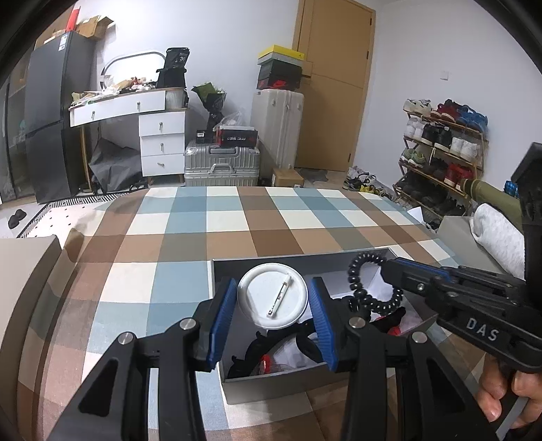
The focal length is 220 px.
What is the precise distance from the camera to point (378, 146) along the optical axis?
6.241 ft

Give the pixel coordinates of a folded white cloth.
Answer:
(496, 232)

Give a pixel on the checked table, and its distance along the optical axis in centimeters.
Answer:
[209,236], 29.4 centimeters

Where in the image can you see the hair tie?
(366, 267)

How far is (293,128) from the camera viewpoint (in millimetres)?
1459

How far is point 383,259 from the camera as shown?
15.1 cm

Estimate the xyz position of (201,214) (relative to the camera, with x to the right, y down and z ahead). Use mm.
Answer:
(-115, -11, 344)

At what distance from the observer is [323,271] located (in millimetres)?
196

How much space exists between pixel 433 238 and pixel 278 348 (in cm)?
42.7

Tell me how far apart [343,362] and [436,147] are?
59.43 inches

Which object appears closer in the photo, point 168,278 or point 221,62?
point 168,278

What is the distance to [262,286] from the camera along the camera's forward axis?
124mm

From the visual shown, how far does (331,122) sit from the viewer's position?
6.575 feet

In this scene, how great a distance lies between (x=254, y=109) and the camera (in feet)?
5.270

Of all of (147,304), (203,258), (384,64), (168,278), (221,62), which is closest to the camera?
(147,304)

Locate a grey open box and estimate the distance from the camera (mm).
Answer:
(272, 386), 99 mm

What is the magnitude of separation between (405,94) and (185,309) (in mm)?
2184

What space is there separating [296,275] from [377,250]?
0.406ft

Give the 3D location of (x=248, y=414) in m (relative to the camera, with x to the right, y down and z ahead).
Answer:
(-0.017, 0.139, 0.107)

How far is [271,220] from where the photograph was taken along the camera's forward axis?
1.166 feet

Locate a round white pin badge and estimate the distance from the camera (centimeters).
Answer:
(272, 295), 12.0 centimeters

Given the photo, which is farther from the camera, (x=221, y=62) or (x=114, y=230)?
(x=221, y=62)
